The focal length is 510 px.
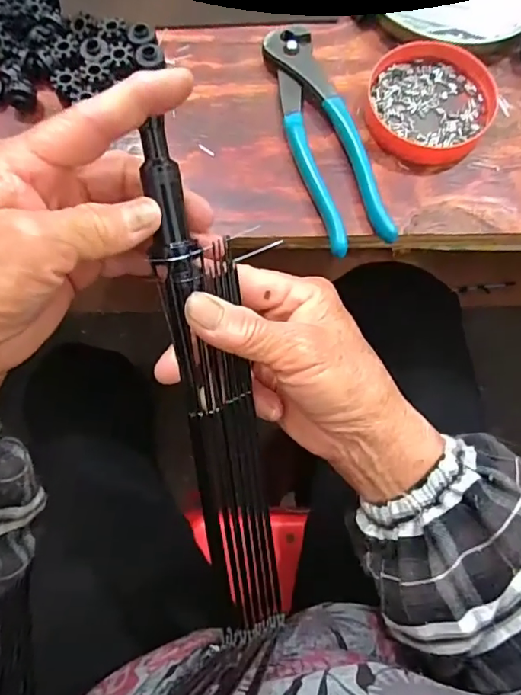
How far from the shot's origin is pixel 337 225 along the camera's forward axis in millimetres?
302

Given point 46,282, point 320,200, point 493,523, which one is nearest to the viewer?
point 46,282

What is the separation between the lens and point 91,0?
34.8 cm

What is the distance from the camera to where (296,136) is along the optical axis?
323 millimetres

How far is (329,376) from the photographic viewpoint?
23.9cm

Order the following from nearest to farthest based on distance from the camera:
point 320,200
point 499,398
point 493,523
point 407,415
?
1. point 493,523
2. point 407,415
3. point 320,200
4. point 499,398

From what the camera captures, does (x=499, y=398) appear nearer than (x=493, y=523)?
No

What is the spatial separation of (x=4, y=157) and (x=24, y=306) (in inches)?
2.36

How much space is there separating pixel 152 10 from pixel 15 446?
0.995ft

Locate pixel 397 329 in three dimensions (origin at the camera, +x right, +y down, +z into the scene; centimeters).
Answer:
(12.4, -1.6, 46.3)

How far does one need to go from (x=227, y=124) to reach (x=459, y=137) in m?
0.15

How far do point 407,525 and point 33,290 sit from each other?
0.662ft

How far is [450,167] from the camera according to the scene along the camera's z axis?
1.075 ft

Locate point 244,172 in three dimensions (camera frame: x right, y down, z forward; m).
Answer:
(-0.010, -0.111, 0.326)

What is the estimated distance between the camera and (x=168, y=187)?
0.23 metres

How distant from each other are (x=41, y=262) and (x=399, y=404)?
175 millimetres

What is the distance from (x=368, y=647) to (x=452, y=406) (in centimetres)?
20.5

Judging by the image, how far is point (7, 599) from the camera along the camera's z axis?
432mm

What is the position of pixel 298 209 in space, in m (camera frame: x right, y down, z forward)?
(0.024, -0.085, 0.318)

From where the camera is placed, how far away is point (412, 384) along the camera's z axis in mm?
450

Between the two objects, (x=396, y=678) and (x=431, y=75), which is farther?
(x=431, y=75)

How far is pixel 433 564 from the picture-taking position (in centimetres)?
23.6

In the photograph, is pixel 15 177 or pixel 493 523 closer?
pixel 15 177
